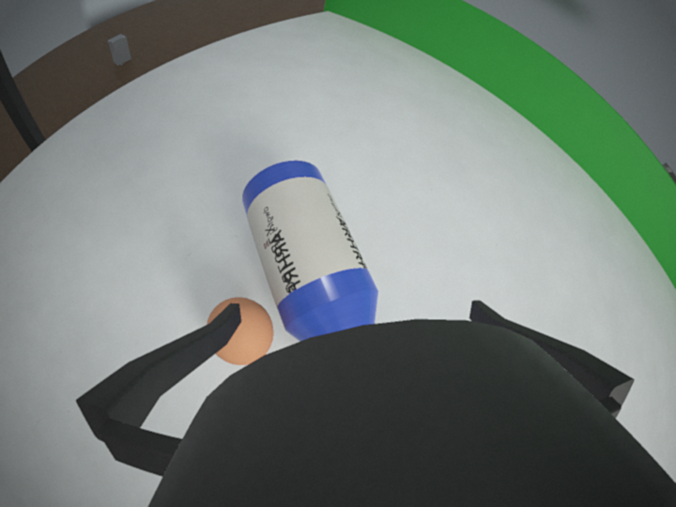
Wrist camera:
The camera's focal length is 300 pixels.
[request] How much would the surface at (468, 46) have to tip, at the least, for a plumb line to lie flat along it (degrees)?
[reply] 0°
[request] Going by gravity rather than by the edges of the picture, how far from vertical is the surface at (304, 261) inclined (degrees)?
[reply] 69°
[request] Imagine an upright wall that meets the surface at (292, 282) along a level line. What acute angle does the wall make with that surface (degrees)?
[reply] 49°
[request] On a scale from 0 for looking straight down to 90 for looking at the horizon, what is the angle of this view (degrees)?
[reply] 29°
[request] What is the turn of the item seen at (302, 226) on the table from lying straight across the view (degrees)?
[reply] 67°
